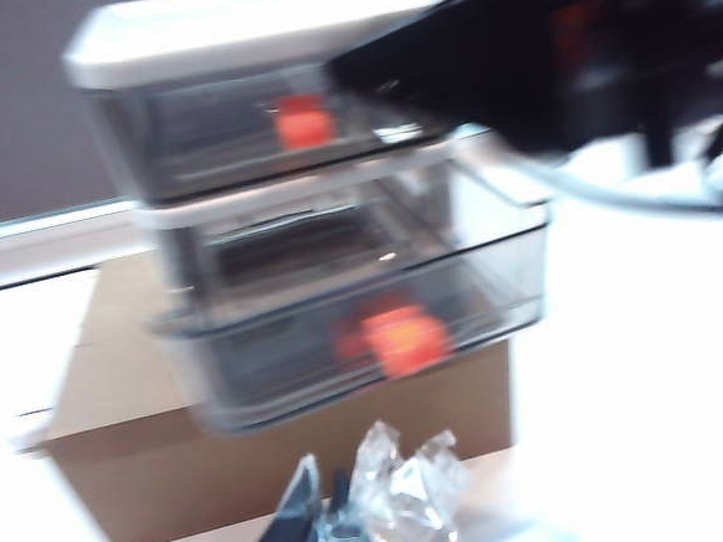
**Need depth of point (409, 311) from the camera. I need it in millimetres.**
~249 millimetres

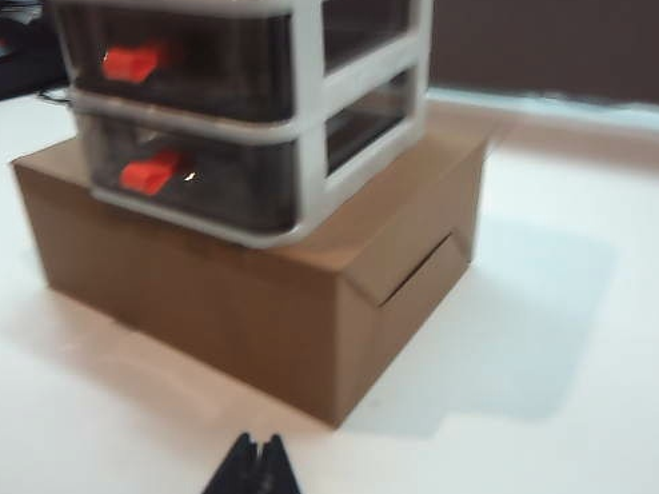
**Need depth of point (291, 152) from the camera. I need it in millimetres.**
~249 millimetres

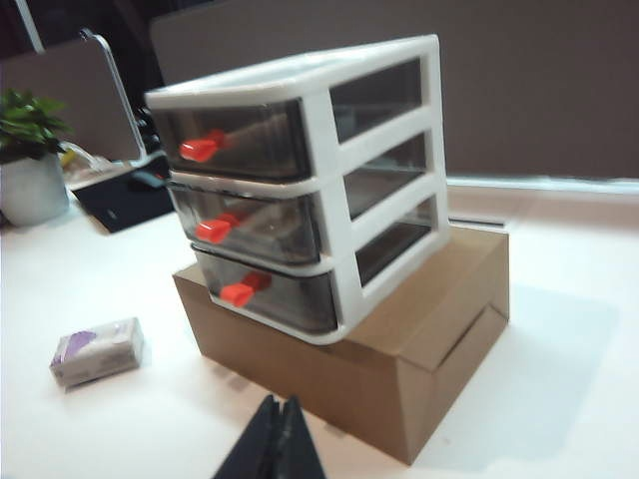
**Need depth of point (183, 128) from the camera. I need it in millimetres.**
~276 millimetres

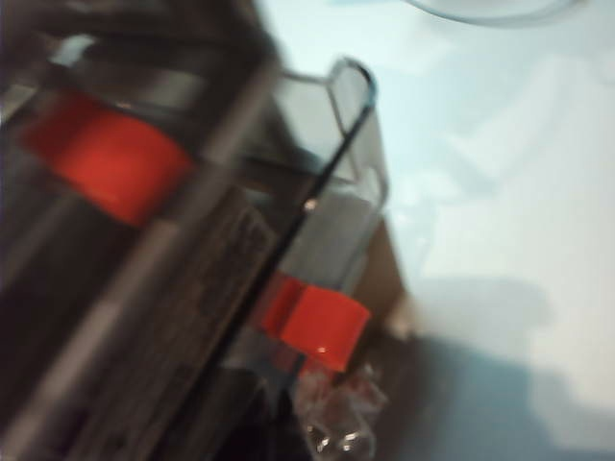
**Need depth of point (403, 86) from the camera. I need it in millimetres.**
~396 millimetres

